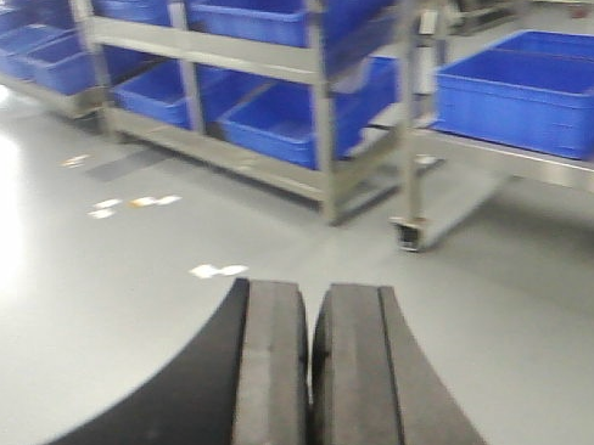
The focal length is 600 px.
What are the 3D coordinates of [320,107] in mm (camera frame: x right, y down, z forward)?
(73, -349, 1805)

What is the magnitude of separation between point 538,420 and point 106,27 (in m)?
2.077

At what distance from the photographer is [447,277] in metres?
1.682

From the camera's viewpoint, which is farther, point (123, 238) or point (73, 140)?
point (73, 140)

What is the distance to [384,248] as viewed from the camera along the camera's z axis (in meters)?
1.826

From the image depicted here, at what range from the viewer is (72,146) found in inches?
105.41

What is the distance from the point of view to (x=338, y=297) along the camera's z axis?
0.372ft

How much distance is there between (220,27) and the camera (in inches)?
78.64

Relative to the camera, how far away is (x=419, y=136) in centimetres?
162.6

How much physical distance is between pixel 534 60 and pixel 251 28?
85.5 cm

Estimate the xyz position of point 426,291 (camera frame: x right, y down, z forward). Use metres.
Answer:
(0.351, 0.185, 1.637)

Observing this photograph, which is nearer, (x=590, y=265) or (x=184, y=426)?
(x=184, y=426)

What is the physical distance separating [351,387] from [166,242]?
189.0 cm

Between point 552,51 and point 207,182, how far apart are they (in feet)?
4.149

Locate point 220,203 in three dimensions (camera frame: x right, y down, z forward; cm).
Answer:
(-26.9, -6.8, 214.2)

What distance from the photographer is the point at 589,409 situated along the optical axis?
1.265 metres

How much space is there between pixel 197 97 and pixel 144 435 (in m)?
2.266

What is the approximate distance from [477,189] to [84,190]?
1453 mm

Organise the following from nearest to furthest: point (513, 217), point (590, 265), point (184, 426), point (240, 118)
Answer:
point (184, 426) → point (590, 265) → point (513, 217) → point (240, 118)

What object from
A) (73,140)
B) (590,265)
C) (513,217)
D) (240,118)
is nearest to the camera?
(590,265)

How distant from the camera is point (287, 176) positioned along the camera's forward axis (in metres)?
2.020

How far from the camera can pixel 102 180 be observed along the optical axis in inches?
92.97

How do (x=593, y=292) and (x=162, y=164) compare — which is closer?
(x=593, y=292)
